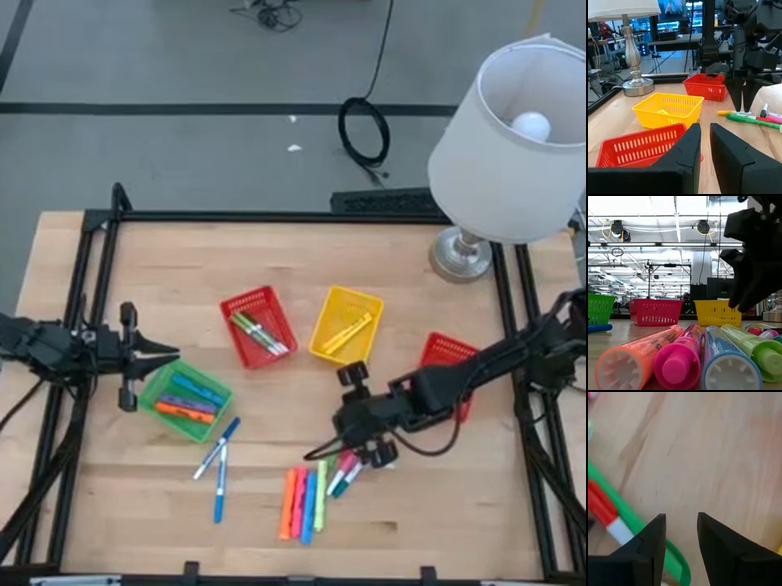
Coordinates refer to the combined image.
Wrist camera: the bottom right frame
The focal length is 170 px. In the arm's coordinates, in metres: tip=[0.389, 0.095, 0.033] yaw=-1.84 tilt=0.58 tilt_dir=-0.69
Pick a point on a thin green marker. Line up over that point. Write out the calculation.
Thin green marker: pixel (605, 483)
Where the gripper would land: (665, 518)
Gap right in the image ≈ -0.047 m
Gap up in the image ≈ 0.024 m
Image right, in the arm's axes = (cos(yaw), sin(yaw)) = (cos(-1.84), sin(-1.84)) = (-0.266, -0.964)
Image up, in the arm's axes = (-sin(yaw), cos(yaw)) = (0.964, -0.266)
Move = gap right * image right + gap up * image up = -0.047 * (-0.266, -0.964) + 0.024 * (0.964, -0.266) = (0.036, 0.039) m
Goal = tip + move = (0.389, 0.095) + (0.036, 0.039) = (0.425, 0.134) m
Length of the move = sqrt(0.036^2 + 0.039^2) = 0.053 m
Lined up to begin with (within 0.02 m)? 0.053 >= 0.02, so no
